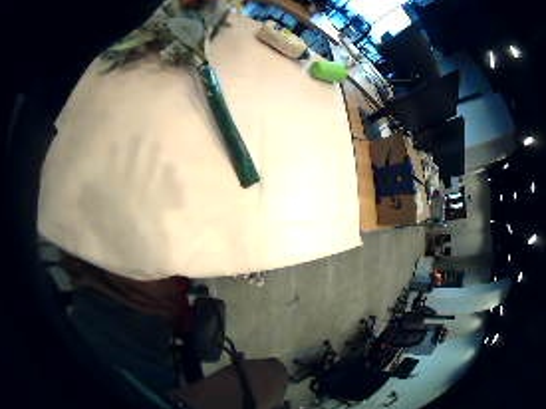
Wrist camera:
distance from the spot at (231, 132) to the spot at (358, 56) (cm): 118
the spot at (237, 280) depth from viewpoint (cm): 99
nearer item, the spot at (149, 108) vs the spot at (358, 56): spot at (149, 108)
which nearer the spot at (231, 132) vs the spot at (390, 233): spot at (231, 132)
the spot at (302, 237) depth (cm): 34
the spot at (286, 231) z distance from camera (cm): 32
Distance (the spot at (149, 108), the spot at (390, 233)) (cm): 272
